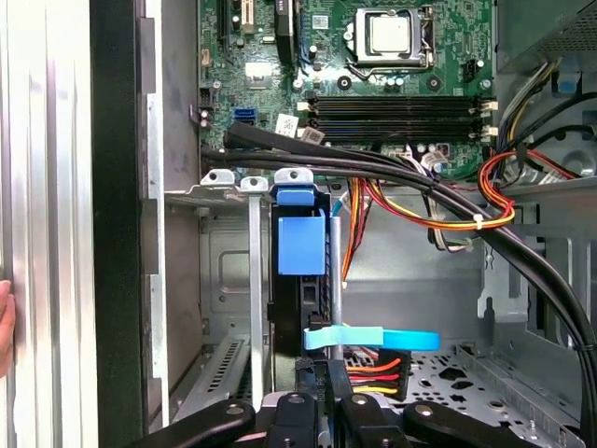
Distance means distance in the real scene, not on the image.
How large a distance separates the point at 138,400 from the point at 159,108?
0.398 feet

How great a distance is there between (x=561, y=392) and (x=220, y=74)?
33.8cm

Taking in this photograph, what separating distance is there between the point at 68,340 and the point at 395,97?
1.152 ft

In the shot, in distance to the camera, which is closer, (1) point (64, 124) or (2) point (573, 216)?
(2) point (573, 216)

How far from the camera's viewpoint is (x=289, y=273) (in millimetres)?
165

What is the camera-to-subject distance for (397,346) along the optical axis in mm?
167

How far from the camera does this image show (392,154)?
289 mm

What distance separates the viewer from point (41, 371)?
0.323 metres

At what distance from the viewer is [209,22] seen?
0.304 metres

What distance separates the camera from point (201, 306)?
1.033 feet

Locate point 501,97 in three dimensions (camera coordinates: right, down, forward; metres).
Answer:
(0.176, -0.114, 0.317)

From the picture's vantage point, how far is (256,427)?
10.6 cm

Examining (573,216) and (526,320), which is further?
(526,320)

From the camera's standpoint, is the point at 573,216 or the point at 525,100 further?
the point at 525,100

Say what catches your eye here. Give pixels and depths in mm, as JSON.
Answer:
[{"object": "disk", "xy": [300, 245], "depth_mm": 165}]

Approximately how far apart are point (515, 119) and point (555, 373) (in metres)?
0.195

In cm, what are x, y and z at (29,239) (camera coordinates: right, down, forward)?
(-23.7, 1.0, 32.1)

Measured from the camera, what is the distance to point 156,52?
15.5cm
